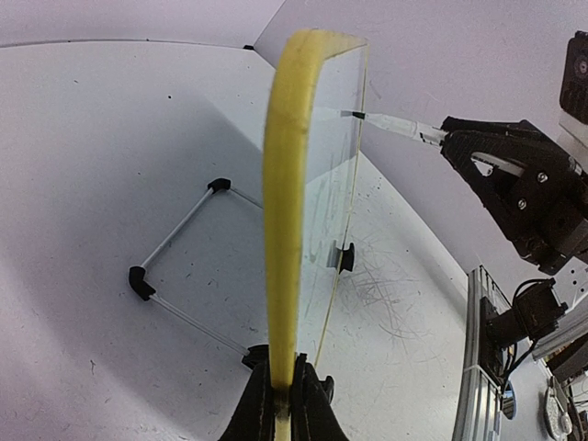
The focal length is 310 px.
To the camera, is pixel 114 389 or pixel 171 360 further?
pixel 171 360

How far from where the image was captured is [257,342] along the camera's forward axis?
232 mm

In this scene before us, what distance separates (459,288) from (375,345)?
1.061 feet

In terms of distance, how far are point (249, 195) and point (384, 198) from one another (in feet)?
1.01

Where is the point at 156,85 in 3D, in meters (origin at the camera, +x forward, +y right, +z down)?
(0.364, -0.171, -0.170)

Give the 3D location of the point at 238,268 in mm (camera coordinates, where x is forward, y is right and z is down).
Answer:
(267, -41, 47)

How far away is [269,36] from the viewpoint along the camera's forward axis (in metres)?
0.68

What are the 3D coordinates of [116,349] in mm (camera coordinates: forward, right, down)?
(166, -108, 85)

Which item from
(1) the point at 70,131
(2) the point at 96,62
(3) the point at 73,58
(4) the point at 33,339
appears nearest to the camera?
(4) the point at 33,339

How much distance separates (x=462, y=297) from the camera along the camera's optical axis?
1.673 feet

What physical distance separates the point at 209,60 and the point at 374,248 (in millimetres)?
423

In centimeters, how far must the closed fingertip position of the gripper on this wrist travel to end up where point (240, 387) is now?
13.1

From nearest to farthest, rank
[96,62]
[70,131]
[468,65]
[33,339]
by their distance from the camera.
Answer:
[33,339], [70,131], [96,62], [468,65]

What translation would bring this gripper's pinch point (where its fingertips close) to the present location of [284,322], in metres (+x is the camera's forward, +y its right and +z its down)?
(-0.029, -0.001, -0.028)

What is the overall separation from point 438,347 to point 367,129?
45.6cm

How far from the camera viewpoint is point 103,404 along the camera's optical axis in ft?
0.46

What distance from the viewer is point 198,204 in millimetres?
285

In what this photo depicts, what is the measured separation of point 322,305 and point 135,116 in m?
0.28

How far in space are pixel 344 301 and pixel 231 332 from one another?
141 millimetres

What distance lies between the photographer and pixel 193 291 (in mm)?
227

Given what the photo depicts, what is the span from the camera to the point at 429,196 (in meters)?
0.61

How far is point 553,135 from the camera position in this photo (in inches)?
17.33

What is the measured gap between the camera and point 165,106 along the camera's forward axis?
1.142ft

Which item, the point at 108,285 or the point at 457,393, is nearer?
the point at 108,285

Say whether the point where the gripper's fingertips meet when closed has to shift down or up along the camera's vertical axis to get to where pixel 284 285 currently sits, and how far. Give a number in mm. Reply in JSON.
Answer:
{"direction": "up", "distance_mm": 38}

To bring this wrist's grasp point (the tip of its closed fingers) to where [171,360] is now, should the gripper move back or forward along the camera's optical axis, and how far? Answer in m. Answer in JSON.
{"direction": "forward", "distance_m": 0.090}

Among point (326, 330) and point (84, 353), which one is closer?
point (84, 353)
